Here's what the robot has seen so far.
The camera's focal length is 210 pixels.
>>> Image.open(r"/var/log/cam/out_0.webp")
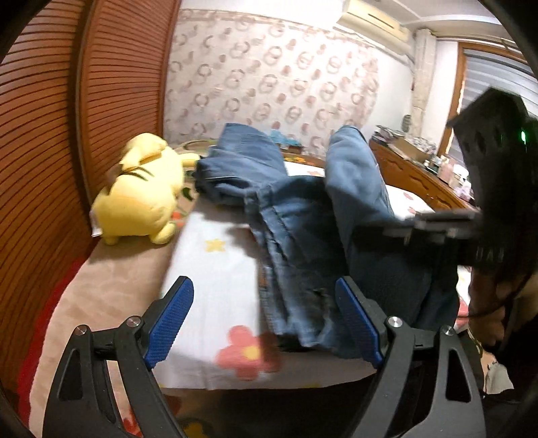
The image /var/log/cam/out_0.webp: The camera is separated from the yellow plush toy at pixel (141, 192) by 43.7cm.
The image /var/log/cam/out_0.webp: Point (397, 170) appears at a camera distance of 166.9cm.
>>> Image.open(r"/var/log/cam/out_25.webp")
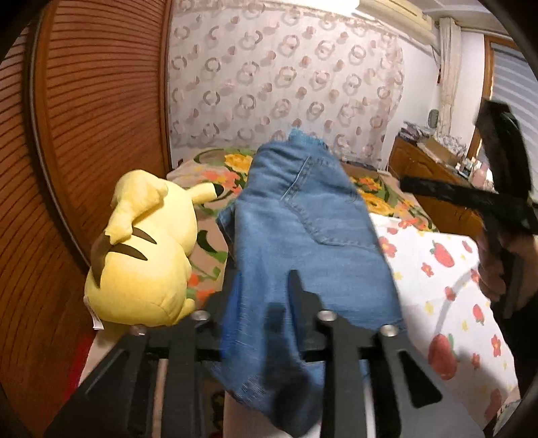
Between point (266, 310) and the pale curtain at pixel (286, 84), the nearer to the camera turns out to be point (266, 310).
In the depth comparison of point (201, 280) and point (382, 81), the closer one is point (201, 280).
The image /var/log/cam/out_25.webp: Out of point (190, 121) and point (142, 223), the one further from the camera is point (190, 121).
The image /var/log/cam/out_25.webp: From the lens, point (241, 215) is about 17.7cm away.
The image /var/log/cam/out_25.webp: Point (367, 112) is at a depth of 161.3cm.
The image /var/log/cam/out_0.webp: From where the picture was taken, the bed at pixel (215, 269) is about 22.2cm away.
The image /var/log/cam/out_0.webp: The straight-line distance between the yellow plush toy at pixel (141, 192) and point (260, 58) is 190.9cm.
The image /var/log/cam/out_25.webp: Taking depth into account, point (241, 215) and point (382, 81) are 218.1cm apart.
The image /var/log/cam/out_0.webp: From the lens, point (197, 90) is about 165.8cm away.
